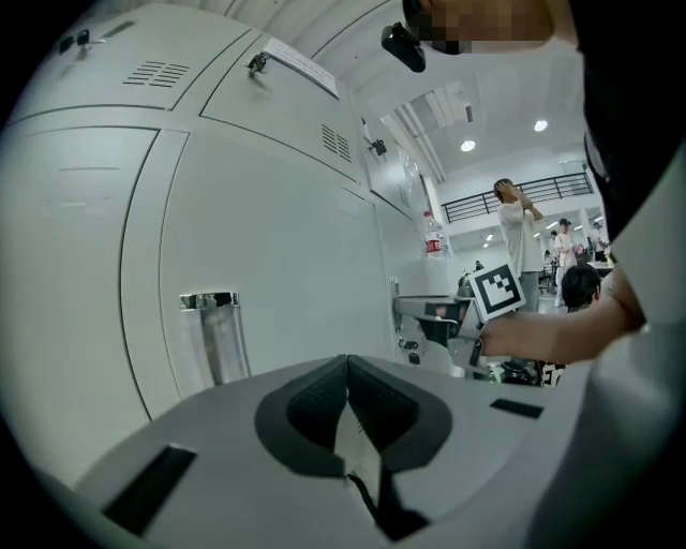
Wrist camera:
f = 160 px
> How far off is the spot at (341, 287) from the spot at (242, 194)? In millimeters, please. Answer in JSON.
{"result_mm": 148}
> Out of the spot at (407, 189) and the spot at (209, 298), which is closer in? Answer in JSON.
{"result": "spot at (209, 298)"}
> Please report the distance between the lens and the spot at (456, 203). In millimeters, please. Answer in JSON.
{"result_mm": 4539}
